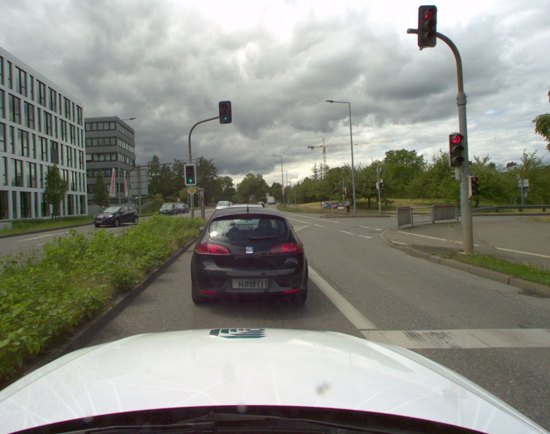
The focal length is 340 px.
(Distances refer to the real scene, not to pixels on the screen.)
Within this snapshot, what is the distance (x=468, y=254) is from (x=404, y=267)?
1.72 m

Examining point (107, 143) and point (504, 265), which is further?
point (107, 143)

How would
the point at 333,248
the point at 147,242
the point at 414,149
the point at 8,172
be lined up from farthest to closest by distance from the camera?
the point at 414,149, the point at 8,172, the point at 333,248, the point at 147,242

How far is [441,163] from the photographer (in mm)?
50854

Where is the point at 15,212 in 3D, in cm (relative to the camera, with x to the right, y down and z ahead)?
(-2841, -41, 3355)

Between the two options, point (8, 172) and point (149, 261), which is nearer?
point (149, 261)

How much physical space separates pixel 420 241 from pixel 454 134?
15.5 ft

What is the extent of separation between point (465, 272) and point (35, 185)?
44.7 m

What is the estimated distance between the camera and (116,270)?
517cm

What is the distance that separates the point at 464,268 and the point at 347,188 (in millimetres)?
39446

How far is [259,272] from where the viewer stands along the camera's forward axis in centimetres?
465

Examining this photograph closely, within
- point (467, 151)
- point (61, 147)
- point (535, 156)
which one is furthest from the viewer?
point (535, 156)

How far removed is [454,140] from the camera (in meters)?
9.02

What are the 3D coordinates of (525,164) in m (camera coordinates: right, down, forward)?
(34.34, -7.50, 52.06)

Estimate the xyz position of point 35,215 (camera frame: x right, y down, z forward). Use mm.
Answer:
(-29090, -192, 37590)

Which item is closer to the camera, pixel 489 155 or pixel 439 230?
pixel 439 230

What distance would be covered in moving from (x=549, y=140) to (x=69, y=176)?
51489 millimetres

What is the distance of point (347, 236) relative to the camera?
15115 millimetres

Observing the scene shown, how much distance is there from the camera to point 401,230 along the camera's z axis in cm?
1644

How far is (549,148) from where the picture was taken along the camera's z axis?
2083 cm

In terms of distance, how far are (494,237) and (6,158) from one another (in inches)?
1622

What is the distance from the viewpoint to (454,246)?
10757 mm

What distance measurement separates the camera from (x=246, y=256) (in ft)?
15.2
